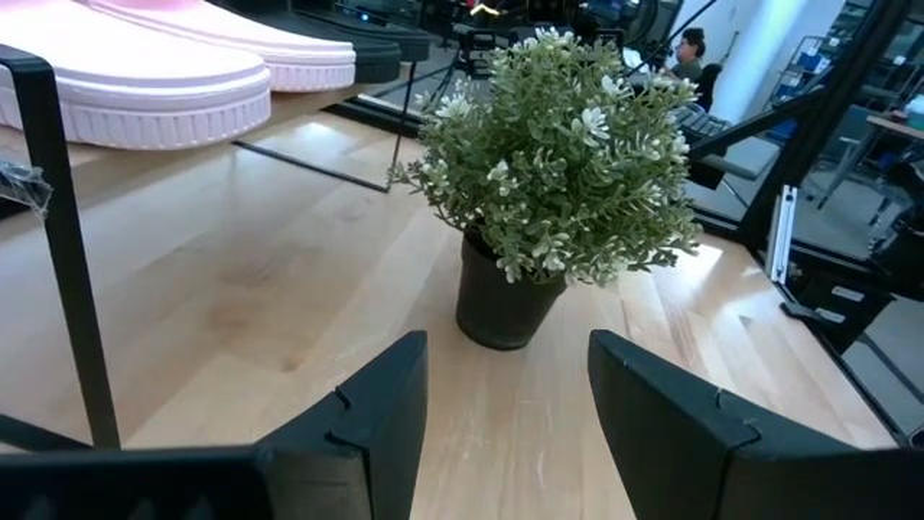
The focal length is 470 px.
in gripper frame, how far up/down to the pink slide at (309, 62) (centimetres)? 7.3 cm up
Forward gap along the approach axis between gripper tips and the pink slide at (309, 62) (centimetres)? 19.3 cm
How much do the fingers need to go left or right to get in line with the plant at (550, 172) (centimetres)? 4.1 cm right
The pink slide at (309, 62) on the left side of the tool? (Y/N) Y
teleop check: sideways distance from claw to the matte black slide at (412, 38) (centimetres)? 6.4 cm left
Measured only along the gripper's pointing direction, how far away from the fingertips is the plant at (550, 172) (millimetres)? 190 mm
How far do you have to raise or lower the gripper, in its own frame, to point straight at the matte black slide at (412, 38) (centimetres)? 10.8 cm up
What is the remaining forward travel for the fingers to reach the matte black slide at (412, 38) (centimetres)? 40.8 cm
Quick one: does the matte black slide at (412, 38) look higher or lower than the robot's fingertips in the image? higher
